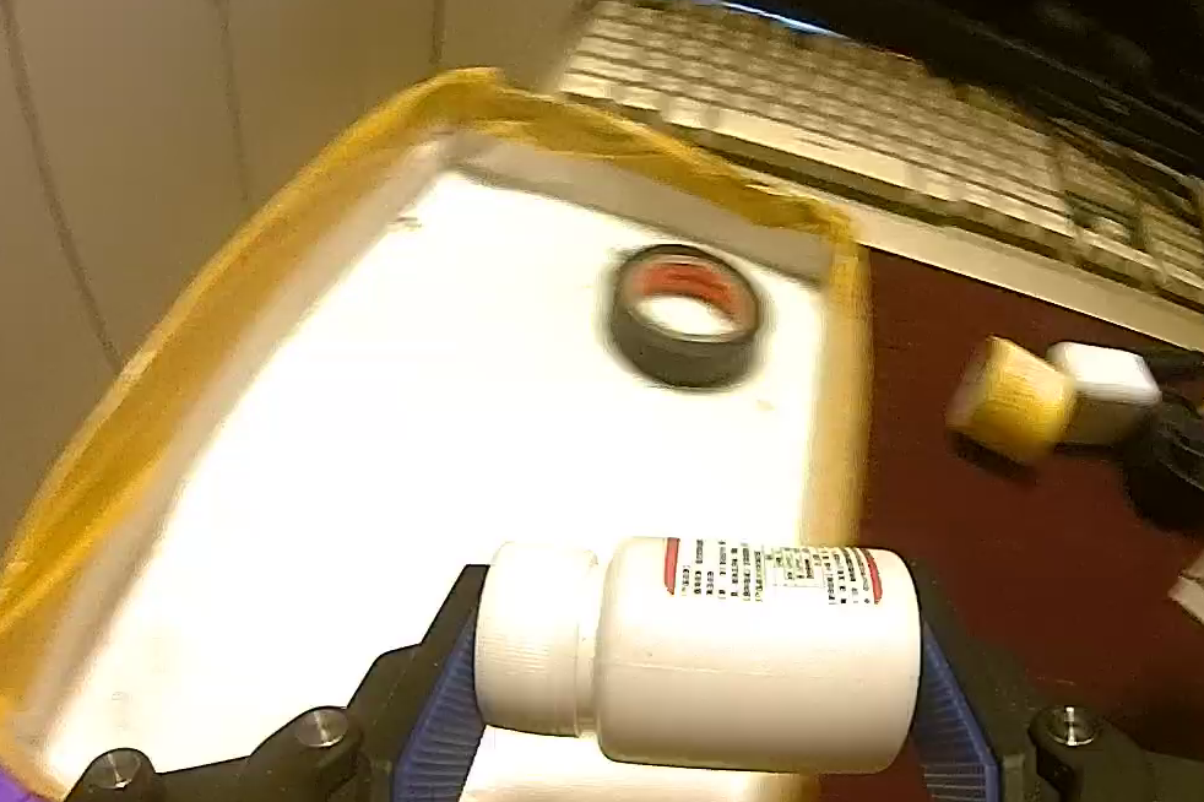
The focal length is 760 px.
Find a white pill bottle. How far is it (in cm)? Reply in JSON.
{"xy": [700, 653], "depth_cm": 9.6}
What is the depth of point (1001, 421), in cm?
25.6
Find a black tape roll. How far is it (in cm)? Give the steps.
Location: (666, 355)
Opposite edges: (610, 296), (758, 337)
Span in the image = √((758 - 610)² + (337 - 296)²) = 154 px
Actual span ≈ 5.3 cm
Depth = focal length × actual span / span in the image = 760 × 5.3 / 154 = 26.2 cm
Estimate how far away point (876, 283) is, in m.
0.330
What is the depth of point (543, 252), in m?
0.284
